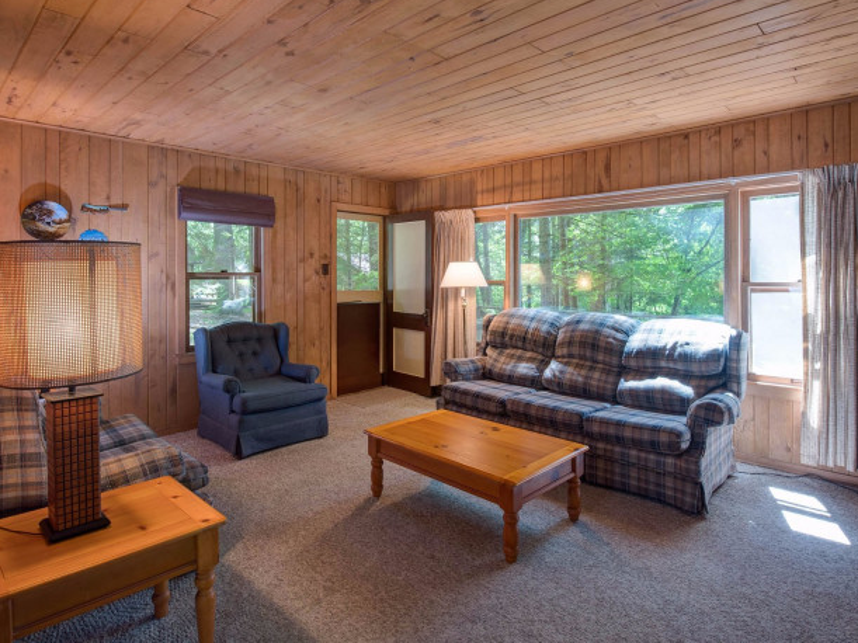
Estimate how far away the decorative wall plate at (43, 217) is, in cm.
375.2
